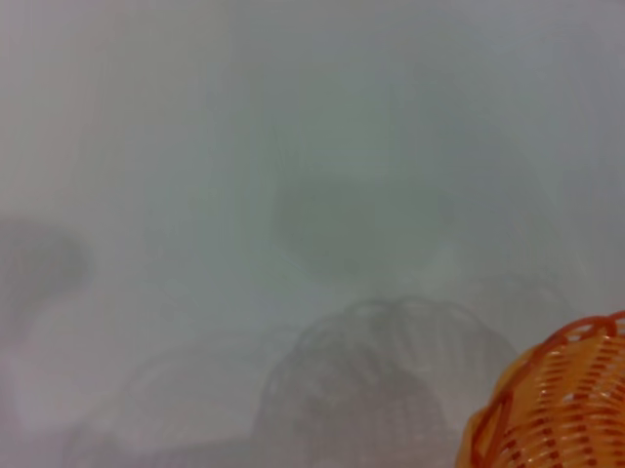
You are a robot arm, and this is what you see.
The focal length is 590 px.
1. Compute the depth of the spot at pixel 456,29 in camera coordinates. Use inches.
16.9
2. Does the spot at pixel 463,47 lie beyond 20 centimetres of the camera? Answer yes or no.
Yes.
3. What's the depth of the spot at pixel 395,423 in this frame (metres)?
0.296
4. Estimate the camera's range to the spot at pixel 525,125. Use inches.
17.1
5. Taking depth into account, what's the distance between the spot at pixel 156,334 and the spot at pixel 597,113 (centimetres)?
40.9
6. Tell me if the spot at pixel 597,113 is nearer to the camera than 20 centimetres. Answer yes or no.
No.
